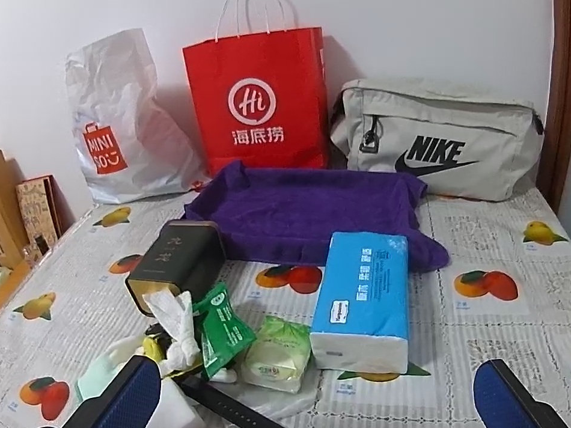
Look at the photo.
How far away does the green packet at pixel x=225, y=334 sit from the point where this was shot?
0.328 m or so.
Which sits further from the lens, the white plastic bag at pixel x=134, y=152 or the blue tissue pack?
The white plastic bag is deeper.
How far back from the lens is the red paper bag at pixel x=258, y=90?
Roughly 0.588 m from the viewpoint.
